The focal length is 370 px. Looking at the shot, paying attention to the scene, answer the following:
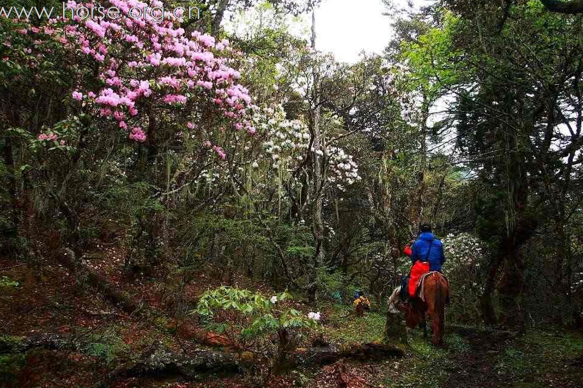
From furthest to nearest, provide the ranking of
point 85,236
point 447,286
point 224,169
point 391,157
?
point 391,157 → point 224,169 → point 85,236 → point 447,286

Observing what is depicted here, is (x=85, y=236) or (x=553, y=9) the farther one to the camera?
(x=85, y=236)

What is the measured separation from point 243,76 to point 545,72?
760cm

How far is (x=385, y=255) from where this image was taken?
49.8 ft

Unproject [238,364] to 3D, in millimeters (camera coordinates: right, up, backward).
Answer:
(-779, -2487, -5398)

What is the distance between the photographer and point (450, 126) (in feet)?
33.9

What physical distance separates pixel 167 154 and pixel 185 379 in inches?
217

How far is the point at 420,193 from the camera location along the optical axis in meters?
14.1

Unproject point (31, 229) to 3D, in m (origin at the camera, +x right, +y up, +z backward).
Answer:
(-5.31, -0.72, -7.60)

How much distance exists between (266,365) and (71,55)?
22.1ft

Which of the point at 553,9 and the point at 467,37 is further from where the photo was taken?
the point at 467,37

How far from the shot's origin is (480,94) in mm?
10029

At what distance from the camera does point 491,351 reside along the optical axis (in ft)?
23.9

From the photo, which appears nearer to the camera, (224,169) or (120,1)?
(120,1)

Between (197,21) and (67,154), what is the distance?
241 inches

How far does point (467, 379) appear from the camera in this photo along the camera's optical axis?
18.8 feet

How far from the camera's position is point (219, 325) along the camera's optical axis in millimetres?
5186

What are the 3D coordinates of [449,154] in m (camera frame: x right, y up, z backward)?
(4.67, 1.16, -10.92)

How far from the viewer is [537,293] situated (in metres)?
14.4

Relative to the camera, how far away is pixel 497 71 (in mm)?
7765

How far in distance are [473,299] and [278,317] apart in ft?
36.9

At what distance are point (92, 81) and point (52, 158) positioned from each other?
185cm

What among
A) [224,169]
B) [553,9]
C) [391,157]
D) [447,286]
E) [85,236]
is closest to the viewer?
[553,9]
